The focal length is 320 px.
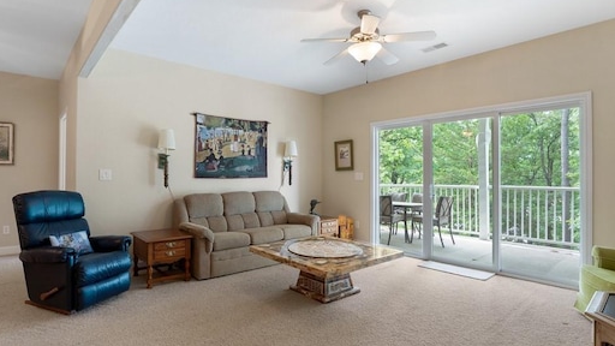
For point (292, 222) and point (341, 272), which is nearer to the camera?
point (341, 272)

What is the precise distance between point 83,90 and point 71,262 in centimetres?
201

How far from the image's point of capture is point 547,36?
147 inches

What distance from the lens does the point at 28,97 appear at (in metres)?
4.50

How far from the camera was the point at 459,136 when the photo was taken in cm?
454

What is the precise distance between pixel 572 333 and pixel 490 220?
1.85 m

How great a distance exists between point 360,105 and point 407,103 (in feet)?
2.76

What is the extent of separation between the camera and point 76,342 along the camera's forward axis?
211 centimetres

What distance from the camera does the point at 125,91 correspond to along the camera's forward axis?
3753mm

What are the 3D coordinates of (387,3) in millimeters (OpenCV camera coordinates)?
(679, -1474, 2877)

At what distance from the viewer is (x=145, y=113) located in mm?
3928

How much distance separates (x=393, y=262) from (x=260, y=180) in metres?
2.32

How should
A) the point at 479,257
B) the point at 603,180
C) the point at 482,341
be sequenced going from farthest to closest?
1. the point at 479,257
2. the point at 603,180
3. the point at 482,341

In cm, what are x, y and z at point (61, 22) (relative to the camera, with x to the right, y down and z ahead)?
(-244, -149, 299)

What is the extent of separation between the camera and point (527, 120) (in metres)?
4.03

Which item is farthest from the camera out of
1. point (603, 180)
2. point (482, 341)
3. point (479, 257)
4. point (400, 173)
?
point (400, 173)

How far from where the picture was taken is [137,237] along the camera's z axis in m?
3.41

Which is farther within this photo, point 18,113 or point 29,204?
point 18,113

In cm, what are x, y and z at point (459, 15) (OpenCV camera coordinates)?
(140, -147, 315)

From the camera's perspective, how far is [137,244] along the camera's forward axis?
3457 mm

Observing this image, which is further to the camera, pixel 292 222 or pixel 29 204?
pixel 292 222

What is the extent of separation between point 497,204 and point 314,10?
10.5ft

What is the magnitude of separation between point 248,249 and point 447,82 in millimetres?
3426
